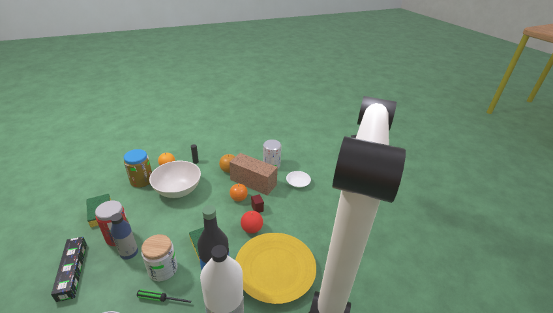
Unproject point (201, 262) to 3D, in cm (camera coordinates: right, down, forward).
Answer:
(-19.0, 26.7, 81.6)

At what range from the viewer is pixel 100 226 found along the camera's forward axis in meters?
0.96

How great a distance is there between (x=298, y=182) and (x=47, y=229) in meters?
0.87

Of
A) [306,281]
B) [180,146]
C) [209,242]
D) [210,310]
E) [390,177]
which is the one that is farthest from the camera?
[180,146]

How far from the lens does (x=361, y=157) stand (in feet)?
1.46

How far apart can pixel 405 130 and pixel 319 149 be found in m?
0.50

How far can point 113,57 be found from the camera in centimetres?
229.7

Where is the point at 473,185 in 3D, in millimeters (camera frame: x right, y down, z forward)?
(799, 118, 1316)

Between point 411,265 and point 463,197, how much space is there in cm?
43.8

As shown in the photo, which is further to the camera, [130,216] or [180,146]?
[180,146]

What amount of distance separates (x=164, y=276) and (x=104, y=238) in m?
0.25

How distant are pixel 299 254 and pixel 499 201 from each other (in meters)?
0.83

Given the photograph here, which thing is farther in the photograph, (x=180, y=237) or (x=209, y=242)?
(x=180, y=237)

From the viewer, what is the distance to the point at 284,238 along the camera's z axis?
103.6cm

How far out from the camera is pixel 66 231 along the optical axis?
104.9 cm

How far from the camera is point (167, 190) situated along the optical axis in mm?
1213

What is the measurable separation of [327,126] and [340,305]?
1082mm

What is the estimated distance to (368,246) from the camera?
1048mm

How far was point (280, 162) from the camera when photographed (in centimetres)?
139.1

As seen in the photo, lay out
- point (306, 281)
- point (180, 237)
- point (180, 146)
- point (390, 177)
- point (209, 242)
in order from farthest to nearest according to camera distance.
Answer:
point (180, 146), point (180, 237), point (306, 281), point (209, 242), point (390, 177)

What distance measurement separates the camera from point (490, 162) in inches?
57.20

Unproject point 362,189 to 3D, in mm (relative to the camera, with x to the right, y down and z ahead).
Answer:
(121, 46, 455)

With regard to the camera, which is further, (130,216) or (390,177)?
(130,216)
